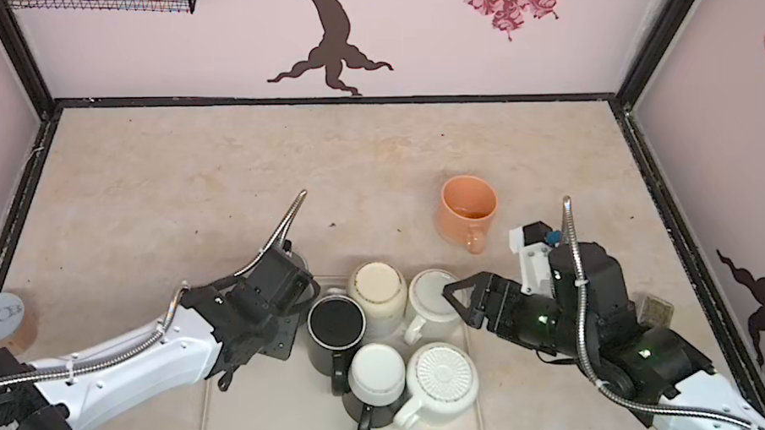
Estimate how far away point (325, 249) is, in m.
1.03
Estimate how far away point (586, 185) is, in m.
1.10
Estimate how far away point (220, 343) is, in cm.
58.9
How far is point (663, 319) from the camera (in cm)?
90.0
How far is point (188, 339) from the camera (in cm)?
56.8
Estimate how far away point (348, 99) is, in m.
1.26
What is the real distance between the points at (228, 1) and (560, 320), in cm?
77.6
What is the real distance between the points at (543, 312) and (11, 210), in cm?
92.4
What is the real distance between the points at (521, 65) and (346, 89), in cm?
35.5
